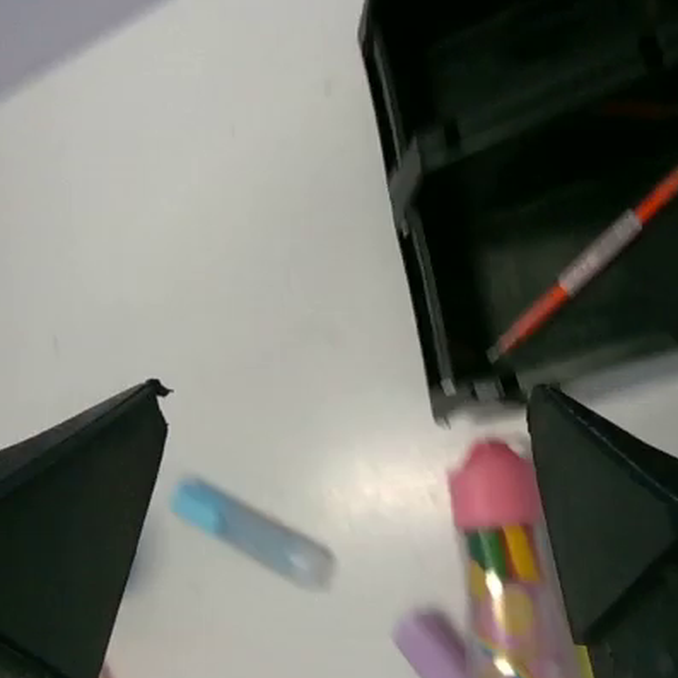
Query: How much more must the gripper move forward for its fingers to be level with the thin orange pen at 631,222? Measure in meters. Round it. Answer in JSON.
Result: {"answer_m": 0.17}
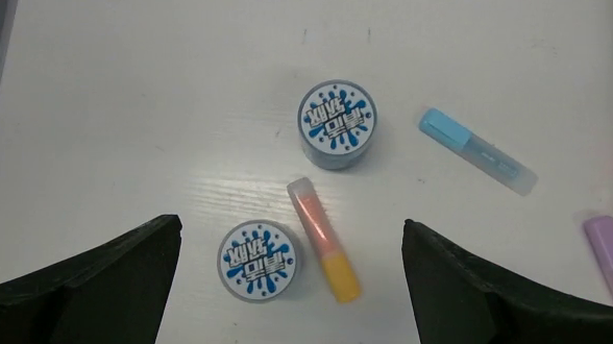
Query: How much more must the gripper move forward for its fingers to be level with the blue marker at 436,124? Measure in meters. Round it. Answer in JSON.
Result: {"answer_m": 0.20}
